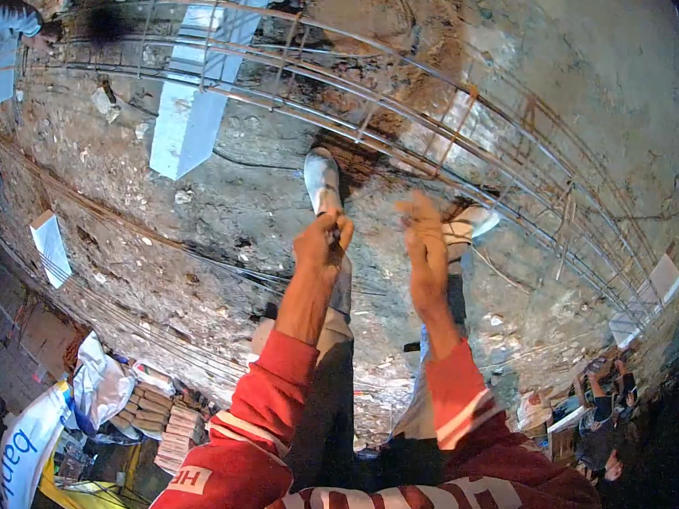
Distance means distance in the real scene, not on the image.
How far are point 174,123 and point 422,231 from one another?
609 millimetres

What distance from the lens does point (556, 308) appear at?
1.053m

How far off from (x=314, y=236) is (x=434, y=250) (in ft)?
0.542

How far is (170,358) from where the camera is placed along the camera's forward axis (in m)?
2.040

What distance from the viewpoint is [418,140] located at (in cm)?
73.4

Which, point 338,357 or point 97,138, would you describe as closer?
point 338,357

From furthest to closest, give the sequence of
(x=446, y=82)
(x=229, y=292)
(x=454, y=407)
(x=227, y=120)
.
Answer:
(x=229, y=292), (x=227, y=120), (x=446, y=82), (x=454, y=407)

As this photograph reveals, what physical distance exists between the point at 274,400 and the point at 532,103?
0.936 meters

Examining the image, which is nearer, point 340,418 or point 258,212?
point 340,418

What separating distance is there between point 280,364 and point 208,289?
1124 mm

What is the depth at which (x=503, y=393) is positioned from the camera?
60.73 inches

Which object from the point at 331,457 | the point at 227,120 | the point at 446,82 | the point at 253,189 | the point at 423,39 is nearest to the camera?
the point at 331,457

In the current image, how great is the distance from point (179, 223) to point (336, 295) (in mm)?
779

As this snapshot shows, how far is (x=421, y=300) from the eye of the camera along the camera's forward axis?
358 millimetres

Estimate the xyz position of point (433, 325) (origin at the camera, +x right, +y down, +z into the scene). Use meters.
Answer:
(0.132, 0.099, 0.365)

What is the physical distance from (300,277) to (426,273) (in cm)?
16.7

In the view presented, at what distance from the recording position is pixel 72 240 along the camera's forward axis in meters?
1.236

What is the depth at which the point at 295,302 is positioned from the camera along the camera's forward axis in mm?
361

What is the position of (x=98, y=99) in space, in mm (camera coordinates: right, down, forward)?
(-933, -605, 646)

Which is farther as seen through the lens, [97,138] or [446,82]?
[97,138]

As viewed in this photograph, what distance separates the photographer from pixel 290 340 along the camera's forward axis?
342mm

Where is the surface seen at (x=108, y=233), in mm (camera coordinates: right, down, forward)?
(-1265, -100, 1133)

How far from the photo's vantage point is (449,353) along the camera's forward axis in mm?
351
